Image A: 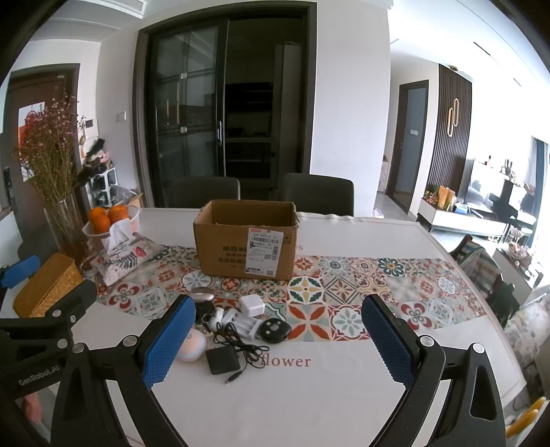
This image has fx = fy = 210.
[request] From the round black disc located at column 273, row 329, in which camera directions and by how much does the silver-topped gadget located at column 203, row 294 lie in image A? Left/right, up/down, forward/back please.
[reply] Left by 6.1 in, up by 1.8 in, forward by 2.5 in
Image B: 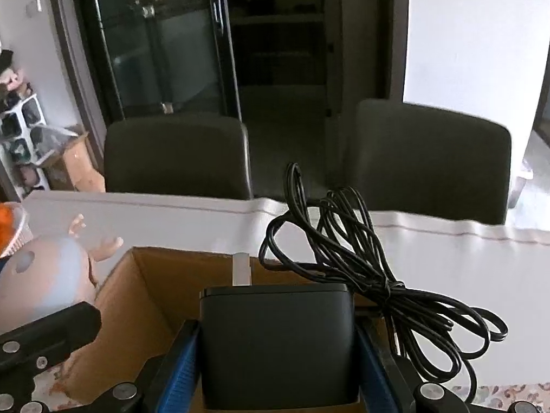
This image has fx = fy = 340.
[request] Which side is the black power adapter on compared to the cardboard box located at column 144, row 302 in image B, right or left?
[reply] Right
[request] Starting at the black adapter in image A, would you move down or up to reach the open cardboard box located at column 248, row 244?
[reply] Up
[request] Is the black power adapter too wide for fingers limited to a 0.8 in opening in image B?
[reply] Yes
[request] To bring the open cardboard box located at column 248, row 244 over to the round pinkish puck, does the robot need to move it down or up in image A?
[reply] Down
